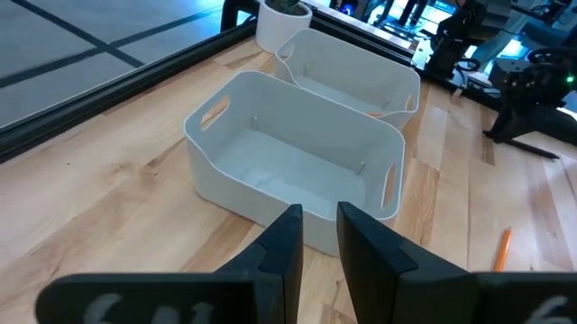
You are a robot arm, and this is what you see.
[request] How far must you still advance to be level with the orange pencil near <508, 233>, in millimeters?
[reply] I'd say 216 millimeters.
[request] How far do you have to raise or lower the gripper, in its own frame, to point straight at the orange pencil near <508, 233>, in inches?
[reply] It's 6 inches down in the gripper's frame.
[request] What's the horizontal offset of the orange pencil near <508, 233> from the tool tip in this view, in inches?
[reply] Something like 10 inches to the right.
